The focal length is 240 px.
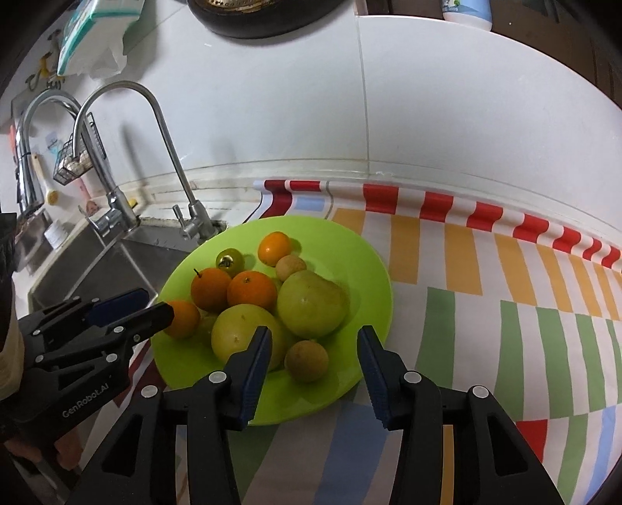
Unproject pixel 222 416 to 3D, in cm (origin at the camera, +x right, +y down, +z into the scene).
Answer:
(-2.9, 4.7, 6.2)

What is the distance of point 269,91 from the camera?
23.6cm

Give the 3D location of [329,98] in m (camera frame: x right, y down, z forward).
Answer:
(0.017, -0.194, 0.226)

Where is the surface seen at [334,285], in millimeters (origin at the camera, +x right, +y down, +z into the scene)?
(13, 12, 163)

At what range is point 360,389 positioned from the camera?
0.15 m

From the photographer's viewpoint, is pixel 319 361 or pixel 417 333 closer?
pixel 319 361

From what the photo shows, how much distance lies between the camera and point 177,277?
0.22 metres

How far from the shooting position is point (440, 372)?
0.15 m

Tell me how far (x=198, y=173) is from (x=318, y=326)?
0.37 metres

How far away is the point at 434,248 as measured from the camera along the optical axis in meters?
0.23

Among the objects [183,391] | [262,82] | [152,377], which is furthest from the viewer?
[262,82]

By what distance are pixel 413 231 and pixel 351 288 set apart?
0.12m

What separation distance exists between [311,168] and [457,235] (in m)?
0.20

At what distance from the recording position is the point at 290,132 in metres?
0.27

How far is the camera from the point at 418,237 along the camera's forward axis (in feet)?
0.82

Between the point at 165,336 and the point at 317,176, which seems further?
the point at 317,176

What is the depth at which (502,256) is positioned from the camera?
0.21 meters

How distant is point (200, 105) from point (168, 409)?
382mm

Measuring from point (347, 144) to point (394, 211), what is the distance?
101 millimetres

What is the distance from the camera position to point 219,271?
0.20 meters

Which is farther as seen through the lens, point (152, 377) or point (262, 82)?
point (262, 82)

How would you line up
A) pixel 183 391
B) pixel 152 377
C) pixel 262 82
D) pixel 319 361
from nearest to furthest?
pixel 183 391 < pixel 319 361 < pixel 152 377 < pixel 262 82

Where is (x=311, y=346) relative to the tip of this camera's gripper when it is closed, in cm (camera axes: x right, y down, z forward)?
(-0.3, 1.2, 1.2)

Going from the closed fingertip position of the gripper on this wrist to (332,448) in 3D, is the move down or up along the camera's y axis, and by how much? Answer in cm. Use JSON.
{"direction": "down", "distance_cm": 7.9}

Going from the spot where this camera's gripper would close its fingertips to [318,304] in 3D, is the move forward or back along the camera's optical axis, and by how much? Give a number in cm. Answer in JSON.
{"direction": "forward", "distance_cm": 2.3}

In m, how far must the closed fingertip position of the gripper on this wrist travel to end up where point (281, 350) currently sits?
0.04

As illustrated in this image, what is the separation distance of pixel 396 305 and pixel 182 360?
18.4 centimetres
